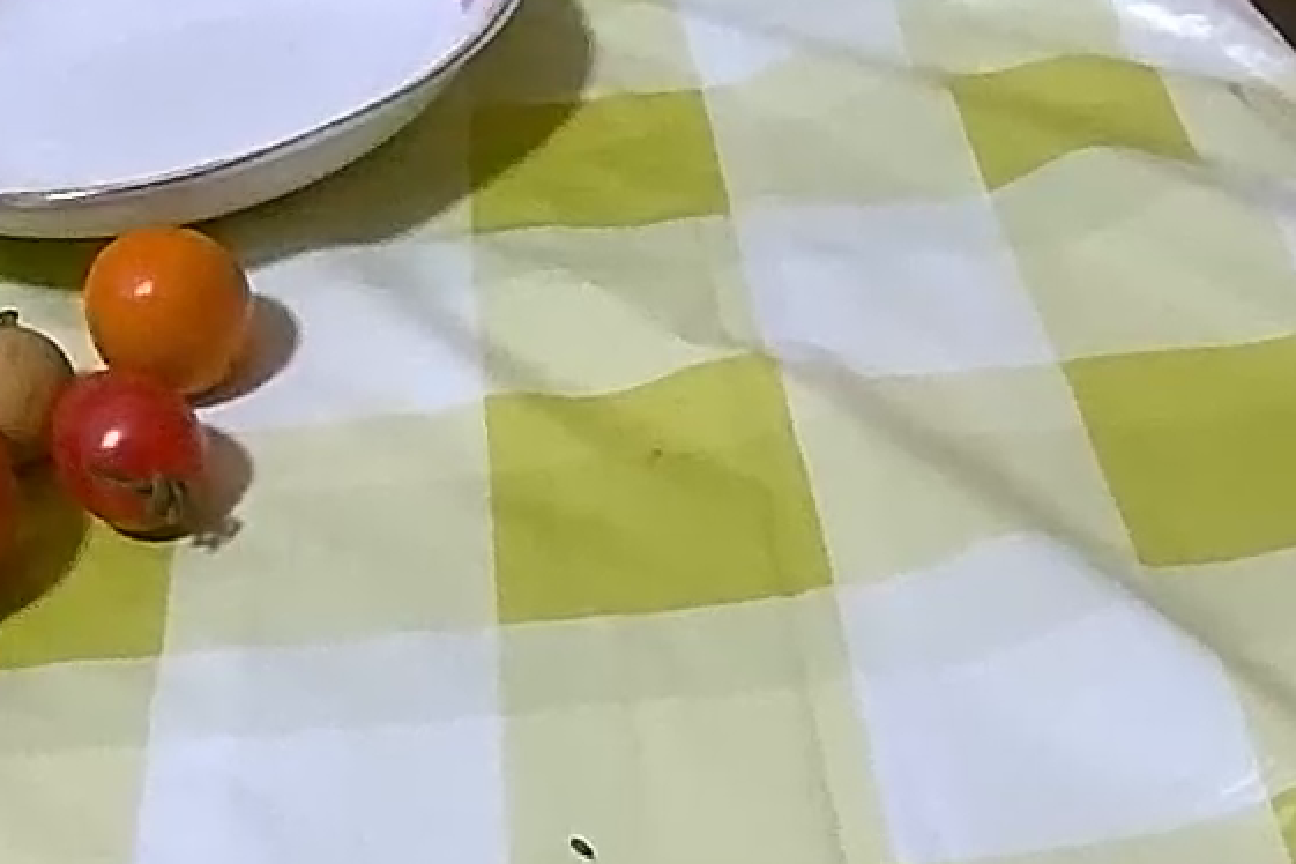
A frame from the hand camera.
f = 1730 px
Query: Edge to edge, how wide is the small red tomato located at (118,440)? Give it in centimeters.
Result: 3
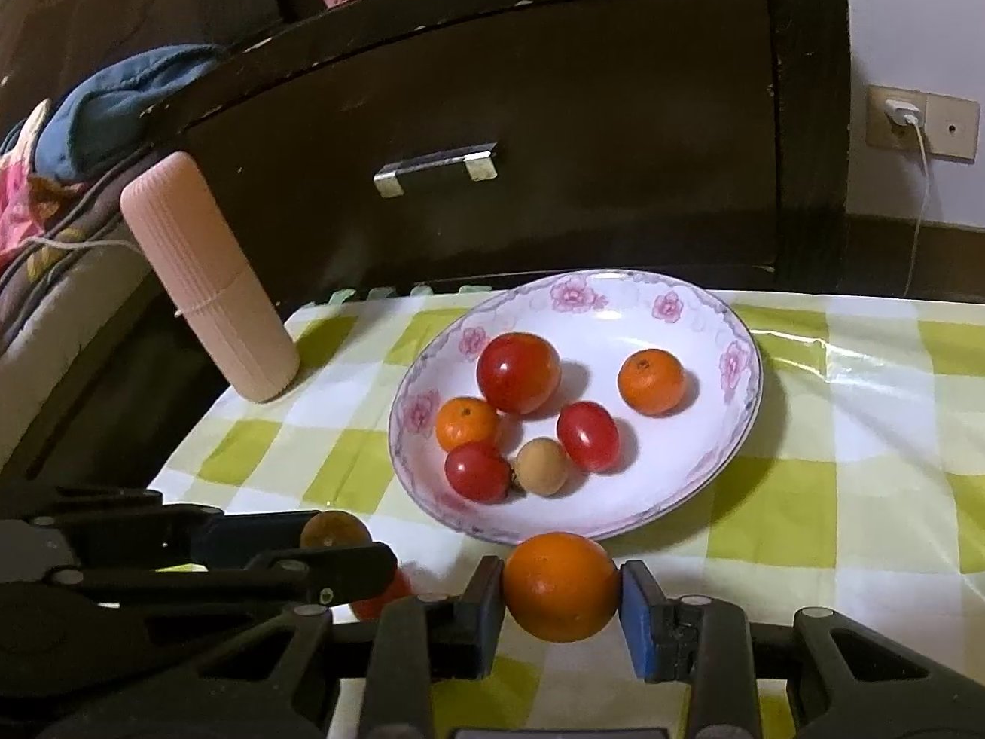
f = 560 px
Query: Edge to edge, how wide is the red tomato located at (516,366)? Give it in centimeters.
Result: 4
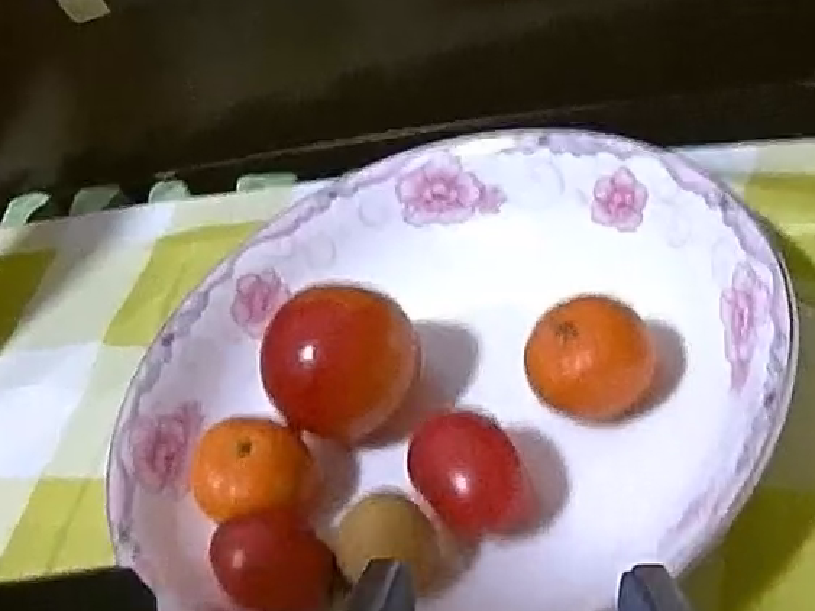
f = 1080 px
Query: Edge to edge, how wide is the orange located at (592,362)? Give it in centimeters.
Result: 3
